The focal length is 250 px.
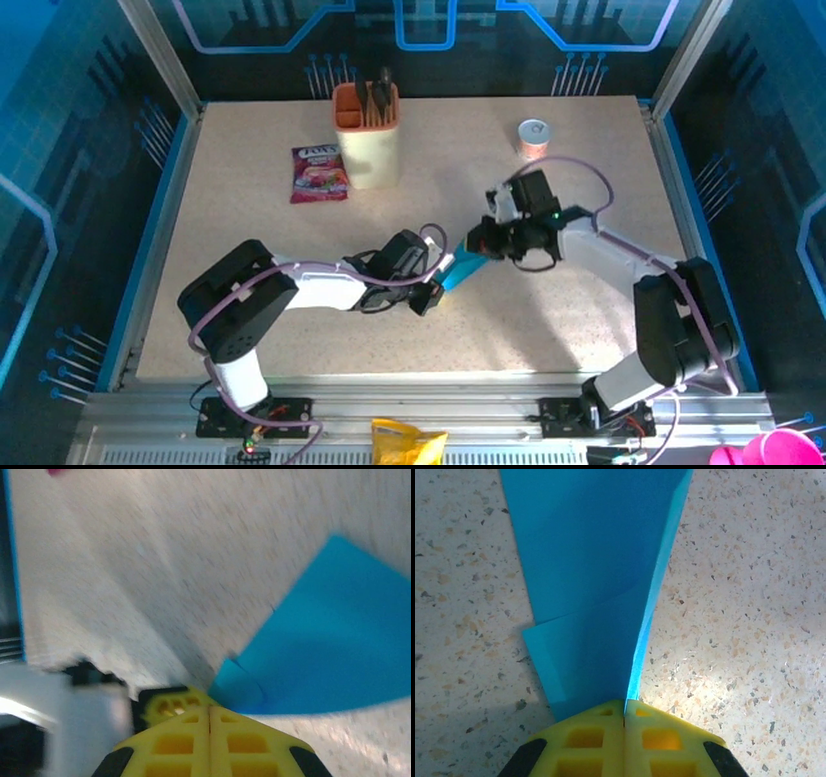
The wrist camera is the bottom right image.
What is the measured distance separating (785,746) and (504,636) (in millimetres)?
133

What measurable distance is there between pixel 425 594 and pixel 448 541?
20 mm

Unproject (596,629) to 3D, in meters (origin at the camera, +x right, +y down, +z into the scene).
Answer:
(-0.009, 0.003, 0.098)

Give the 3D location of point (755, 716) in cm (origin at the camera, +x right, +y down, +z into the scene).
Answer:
(6.2, 4.3, 11.4)

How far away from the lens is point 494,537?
9.4 centimetres

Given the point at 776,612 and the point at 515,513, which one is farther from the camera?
the point at 776,612

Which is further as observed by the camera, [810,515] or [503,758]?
[810,515]

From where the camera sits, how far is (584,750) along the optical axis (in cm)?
6.0

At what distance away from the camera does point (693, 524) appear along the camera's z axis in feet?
0.398

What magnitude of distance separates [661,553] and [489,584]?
7.2cm

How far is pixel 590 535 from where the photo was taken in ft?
0.339

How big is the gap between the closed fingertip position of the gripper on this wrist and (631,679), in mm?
13

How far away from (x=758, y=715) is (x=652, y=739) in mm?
69

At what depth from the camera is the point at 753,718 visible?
0.113 meters

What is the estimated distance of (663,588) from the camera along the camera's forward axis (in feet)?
0.363

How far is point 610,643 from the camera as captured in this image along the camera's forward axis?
98mm

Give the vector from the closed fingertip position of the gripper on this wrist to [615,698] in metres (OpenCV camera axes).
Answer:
(-0.003, -0.005, 0.002)

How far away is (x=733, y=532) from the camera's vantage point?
0.420 ft

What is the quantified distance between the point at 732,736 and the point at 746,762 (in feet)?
0.041

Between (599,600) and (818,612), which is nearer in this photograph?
(599,600)

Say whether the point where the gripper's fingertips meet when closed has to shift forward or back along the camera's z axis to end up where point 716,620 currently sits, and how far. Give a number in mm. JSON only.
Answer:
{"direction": "forward", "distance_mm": 23}

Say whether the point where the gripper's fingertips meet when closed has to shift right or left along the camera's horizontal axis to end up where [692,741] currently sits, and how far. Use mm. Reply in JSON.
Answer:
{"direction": "right", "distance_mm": 17}

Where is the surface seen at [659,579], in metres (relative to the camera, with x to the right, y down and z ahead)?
(0.017, -0.019, 0.110)

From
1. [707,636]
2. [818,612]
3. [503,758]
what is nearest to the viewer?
[503,758]

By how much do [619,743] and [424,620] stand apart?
7.5cm

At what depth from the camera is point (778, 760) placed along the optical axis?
11.3 cm

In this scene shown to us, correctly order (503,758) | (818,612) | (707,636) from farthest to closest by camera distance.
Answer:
1. (818,612)
2. (707,636)
3. (503,758)
